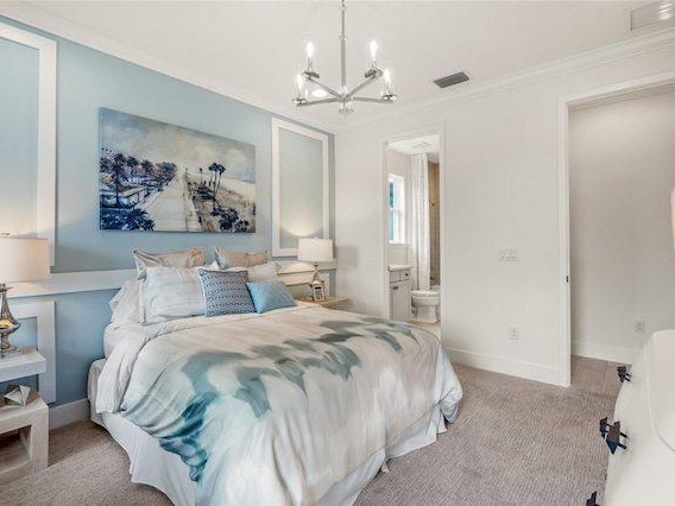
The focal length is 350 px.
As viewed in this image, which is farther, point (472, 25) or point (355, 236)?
point (355, 236)

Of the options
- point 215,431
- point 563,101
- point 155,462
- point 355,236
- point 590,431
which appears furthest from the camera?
point 355,236

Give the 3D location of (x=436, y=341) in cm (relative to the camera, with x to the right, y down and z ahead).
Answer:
(65, 57, 227)

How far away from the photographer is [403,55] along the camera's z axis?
2.81 metres

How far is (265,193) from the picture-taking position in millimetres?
3731

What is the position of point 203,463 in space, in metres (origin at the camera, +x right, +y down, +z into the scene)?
(-0.49, 0.78, 1.33)

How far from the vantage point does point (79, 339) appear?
98.4 inches

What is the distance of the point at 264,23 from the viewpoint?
2443 mm

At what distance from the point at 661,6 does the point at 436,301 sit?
3970 millimetres

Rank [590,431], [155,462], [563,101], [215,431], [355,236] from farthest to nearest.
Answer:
[355,236] → [563,101] → [590,431] → [155,462] → [215,431]

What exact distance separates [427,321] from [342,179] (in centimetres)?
258

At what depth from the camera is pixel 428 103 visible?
366cm

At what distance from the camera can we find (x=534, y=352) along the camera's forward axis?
3.09m

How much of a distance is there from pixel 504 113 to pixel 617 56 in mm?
865

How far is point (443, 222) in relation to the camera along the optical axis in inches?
141

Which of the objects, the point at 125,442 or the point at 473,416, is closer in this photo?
the point at 125,442

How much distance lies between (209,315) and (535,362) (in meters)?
2.76

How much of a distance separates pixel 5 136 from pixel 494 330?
398 cm

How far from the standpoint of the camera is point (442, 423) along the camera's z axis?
2255mm

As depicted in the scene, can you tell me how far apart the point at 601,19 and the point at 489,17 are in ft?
2.58

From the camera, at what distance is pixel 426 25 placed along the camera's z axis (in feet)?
7.96

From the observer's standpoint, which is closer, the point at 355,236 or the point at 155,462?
the point at 155,462

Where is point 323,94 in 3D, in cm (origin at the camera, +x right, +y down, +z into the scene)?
(-9, -115, 257)
